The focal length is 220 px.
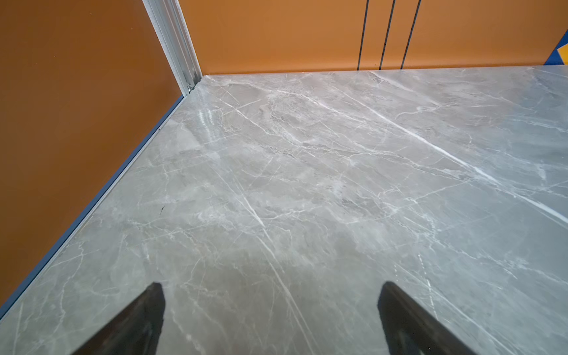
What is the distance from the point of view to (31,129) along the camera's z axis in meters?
0.230

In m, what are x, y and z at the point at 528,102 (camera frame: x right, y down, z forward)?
(0.293, -0.085, 0.276)

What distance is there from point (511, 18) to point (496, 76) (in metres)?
0.090

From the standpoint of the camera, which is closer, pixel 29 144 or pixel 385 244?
pixel 385 244

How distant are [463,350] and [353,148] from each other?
205mm

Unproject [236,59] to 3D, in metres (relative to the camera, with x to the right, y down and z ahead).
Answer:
(-0.097, -0.223, 0.433)

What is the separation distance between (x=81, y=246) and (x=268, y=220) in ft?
0.590

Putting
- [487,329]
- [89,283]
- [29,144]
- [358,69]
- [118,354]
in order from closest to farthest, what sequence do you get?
[118,354]
[487,329]
[89,283]
[29,144]
[358,69]

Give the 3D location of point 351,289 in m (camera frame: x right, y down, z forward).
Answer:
(0.048, 0.075, 0.164)

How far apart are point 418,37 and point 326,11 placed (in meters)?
0.155

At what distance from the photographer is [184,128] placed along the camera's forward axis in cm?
31.2

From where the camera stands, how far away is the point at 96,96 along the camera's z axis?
29.1cm

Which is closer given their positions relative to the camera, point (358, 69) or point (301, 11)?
point (301, 11)

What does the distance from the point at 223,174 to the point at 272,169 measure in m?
0.057

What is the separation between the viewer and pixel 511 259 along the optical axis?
16.9 centimetres

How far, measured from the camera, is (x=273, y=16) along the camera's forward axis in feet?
1.216

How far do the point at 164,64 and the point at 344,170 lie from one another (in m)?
0.387

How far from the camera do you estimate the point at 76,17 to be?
258 mm

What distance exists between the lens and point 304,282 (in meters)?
0.170

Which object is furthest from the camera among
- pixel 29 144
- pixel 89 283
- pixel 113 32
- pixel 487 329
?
pixel 113 32

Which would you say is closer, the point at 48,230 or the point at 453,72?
the point at 48,230

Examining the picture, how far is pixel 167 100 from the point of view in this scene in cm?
41.9

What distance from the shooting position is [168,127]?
1.049ft
